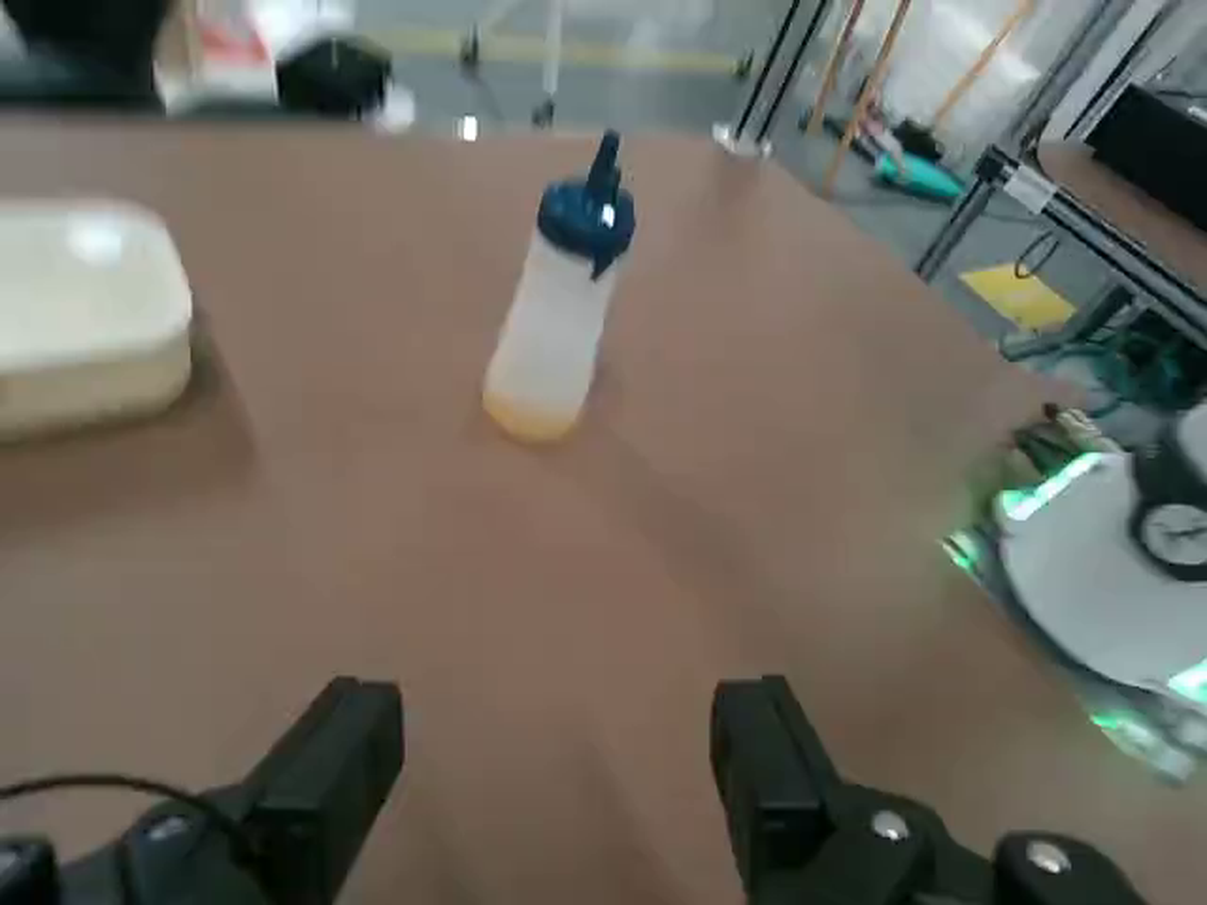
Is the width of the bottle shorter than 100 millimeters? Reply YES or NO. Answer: YES
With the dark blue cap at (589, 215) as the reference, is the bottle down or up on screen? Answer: down
